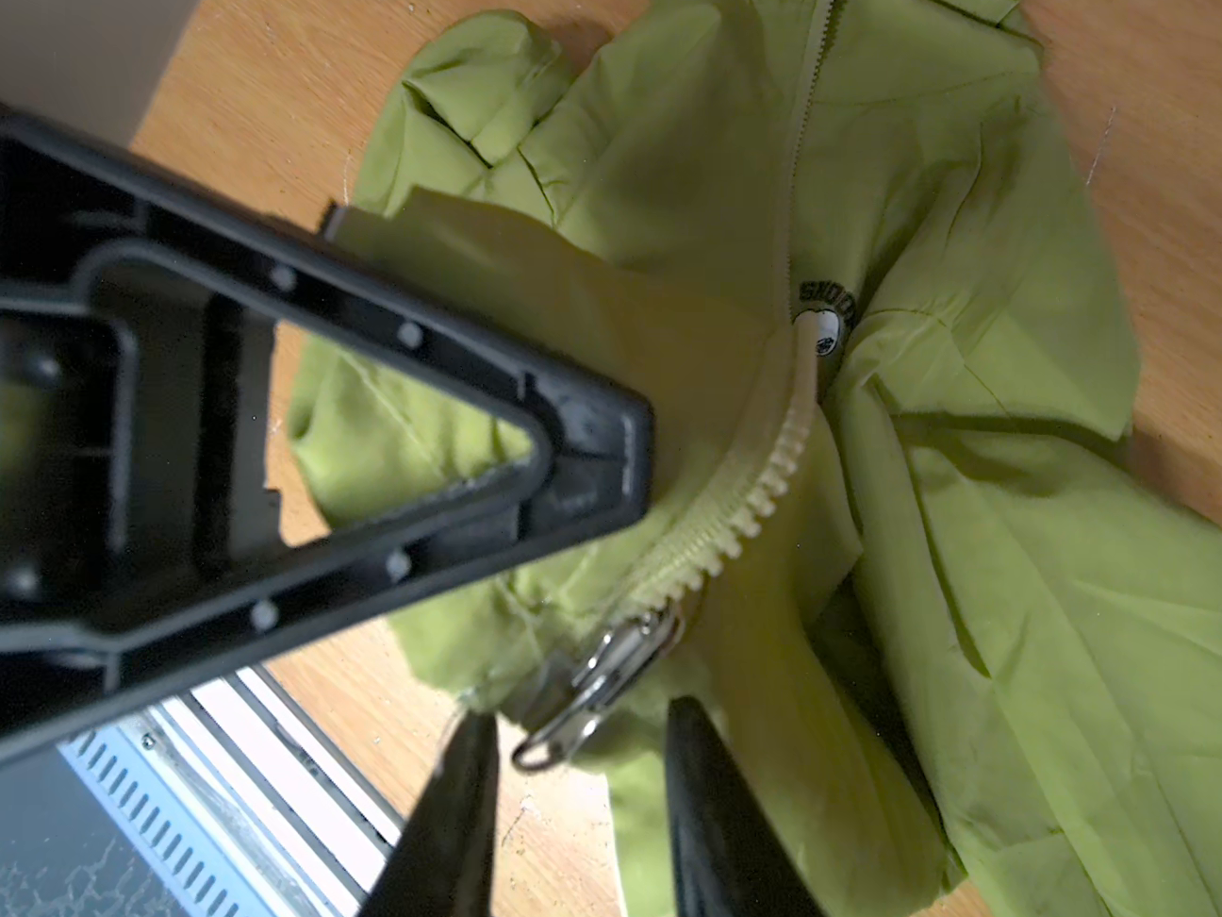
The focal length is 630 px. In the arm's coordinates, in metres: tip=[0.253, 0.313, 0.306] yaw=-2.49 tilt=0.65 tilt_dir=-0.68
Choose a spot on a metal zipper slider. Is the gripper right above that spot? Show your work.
Metal zipper slider: pixel (639, 641)
Going straight down, the gripper lands at: (565, 734)
Offset right in the image ≈ 0.012 m
Offset up in the image ≈ 0.015 m
Image right, in the arm's axes = (cos(yaw), sin(yaw)) = (cos(-2.49), sin(-2.49)) = (-0.795, -0.606)
Image up, in the arm's axes = (-sin(yaw), cos(yaw)) = (0.606, -0.795)
Move = offset right * image right + offset up * image up = 0.012 * (-0.795, -0.606) + 0.015 * (0.606, -0.795) = (0.000, -0.019) m
Target = tip + move = (0.253, 0.313) + (0.000, -0.019) = (0.253, 0.294) m
Length of the move = sqrt(0.000^2 + (-0.019)^2) = 0.019 m
Lined up (within 0.02 m)? 0.019 < 0.02, so yes
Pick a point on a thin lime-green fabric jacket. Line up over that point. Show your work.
Thin lime-green fabric jacket: pixel (777, 217)
Going straight down, the gripper lands at: (565, 734)
Offset right in the image ≈ 0.078 m
Offset up in the image ≈ 0.178 m
Image right, in the arm's axes = (cos(yaw), sin(yaw)) = (cos(-2.49), sin(-2.49)) = (-0.795, -0.606)
Image up, in the arm's axes = (-sin(yaw), cos(yaw)) = (0.606, -0.795)
Move = offset right * image right + offset up * image up = 0.078 * (-0.795, -0.606) + 0.178 * (0.606, -0.795) = (0.046, -0.189) m
Target = tip + move = (0.253, 0.313) + (0.046, -0.189) = (0.299, 0.124) m
Length of the move = sqrt(0.046^2 + (-0.189)^2) = 0.195 m
Lined up before moving (within 0.02 m)? 0.195 >= 0.02, so no
